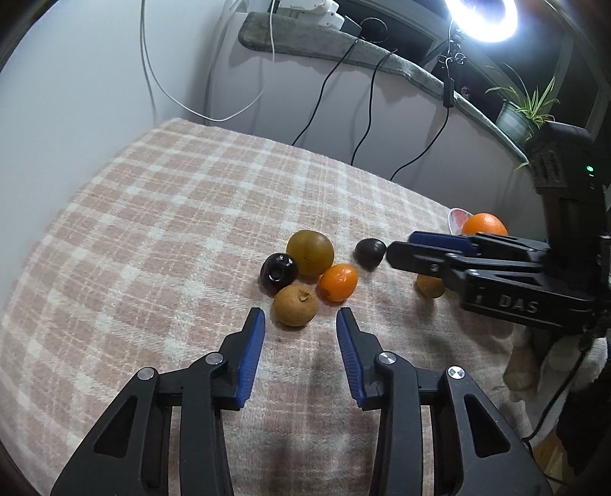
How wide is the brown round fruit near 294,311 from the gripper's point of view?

It's about 2.6 centimetres across.

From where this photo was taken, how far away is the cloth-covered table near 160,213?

16.1 centimetres, roughly.

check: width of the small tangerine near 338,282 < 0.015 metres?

No.

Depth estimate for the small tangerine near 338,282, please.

Close to 15.2 centimetres.

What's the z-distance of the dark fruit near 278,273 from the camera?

The dark fruit near 278,273 sits about 14.2 centimetres away.

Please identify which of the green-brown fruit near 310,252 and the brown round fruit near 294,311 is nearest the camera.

Should be the brown round fruit.

